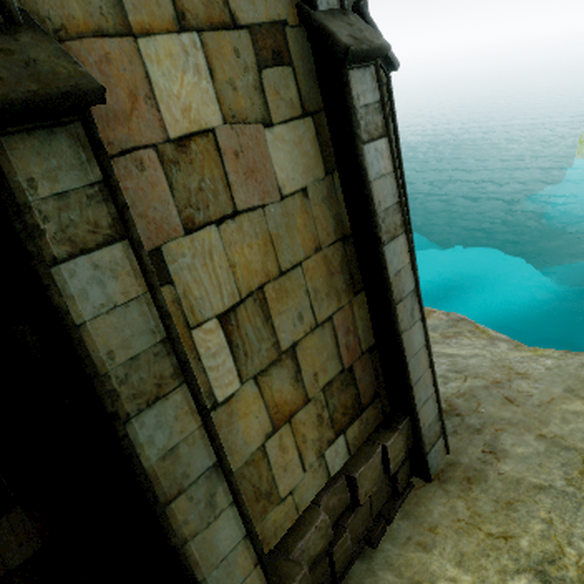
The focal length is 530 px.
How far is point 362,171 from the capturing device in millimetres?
6022

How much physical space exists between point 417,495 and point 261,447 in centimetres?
307

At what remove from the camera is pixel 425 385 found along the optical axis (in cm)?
729

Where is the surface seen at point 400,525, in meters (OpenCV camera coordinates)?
(1.48, 3.18, 6.90)

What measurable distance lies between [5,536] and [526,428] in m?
7.17

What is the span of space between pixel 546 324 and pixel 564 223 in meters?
22.2

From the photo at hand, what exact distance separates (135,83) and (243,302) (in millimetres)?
2034

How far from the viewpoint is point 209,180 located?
4901 mm

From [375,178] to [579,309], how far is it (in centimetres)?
2053

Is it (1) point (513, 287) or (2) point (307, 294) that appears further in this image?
(1) point (513, 287)

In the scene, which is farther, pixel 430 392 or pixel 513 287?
pixel 513 287

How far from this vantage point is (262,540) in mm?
5499

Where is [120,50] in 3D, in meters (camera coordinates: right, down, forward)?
(-1.25, -1.78, 4.27)

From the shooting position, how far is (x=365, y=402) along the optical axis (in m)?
6.87

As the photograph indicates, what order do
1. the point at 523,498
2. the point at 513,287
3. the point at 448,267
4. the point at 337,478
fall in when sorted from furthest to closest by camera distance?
the point at 448,267 > the point at 513,287 > the point at 523,498 > the point at 337,478

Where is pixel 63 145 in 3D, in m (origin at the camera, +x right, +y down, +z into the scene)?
(-1.41, -0.91, 3.60)

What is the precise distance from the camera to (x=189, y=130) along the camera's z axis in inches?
187

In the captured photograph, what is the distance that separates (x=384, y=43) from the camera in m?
5.99

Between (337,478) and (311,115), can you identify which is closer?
(311,115)

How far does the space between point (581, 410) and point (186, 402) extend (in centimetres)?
730

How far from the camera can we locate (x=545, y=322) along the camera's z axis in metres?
21.5

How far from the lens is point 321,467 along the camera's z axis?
620 centimetres

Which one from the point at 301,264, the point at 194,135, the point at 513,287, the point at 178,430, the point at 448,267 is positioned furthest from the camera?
the point at 448,267
